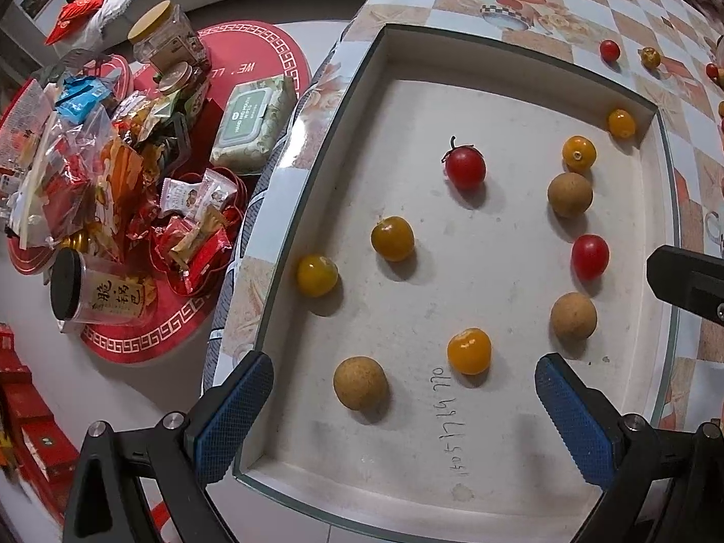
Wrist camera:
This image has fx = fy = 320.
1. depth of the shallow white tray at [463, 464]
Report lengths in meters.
Looks like 0.143 m.
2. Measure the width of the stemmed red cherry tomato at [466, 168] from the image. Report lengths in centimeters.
roughly 2.4 cm
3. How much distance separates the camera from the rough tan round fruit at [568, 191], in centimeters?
The rough tan round fruit at [568, 191] sits about 15.0 cm away.
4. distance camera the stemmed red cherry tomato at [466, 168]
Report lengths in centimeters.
Somewhere near 15.9 cm.
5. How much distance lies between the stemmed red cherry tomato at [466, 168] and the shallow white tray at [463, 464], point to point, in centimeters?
Roughly 15.8 cm in a straight line.
